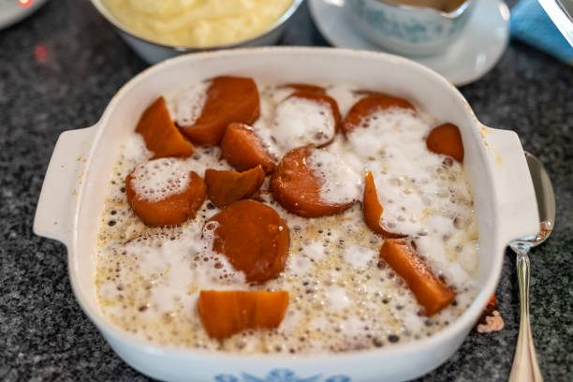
Camera distance of the sweet potato slice at (241, 311)?
=> 434 mm
Estimate the physical length of the sweet potato slice at (241, 311) from the picture.
=> 44 mm
